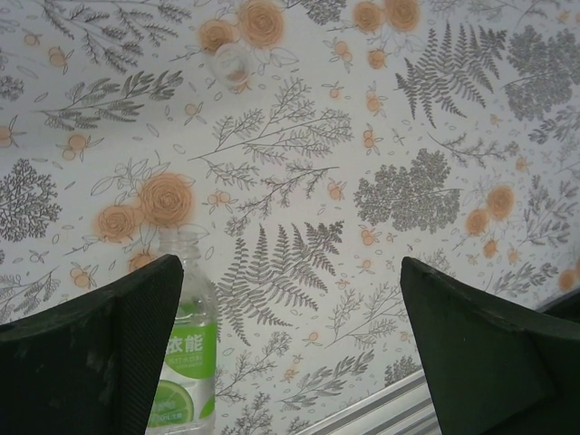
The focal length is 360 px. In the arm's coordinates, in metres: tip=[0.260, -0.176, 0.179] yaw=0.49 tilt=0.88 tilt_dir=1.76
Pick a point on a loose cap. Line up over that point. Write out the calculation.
Loose cap: at (231, 63)
Spot straight below the gripper: (226, 232)
Offset right in the picture ≈ 0.004 m
Offset up in the picture ≈ 0.144 m
Picture right, in the arm's axes = (cos(yaw), sin(yaw)) = (cos(0.49), sin(0.49)) = (0.882, 0.471)
Picture up, in the arm's axes = (-sin(yaw), cos(yaw)) = (-0.471, 0.882)
Move = offset right × picture right + offset up × picture up = 0.004 × (0.882, 0.471) + 0.144 × (-0.471, 0.882) = (-0.064, 0.129) m
Target = tip + move = (0.260, -0.176) + (-0.064, 0.129) = (0.196, -0.047) m
Length of the move = √((-0.064)² + 0.129²) = 0.144 m
Lined up before the move (within 0.02 m)? 0.144 ≥ 0.02, so no
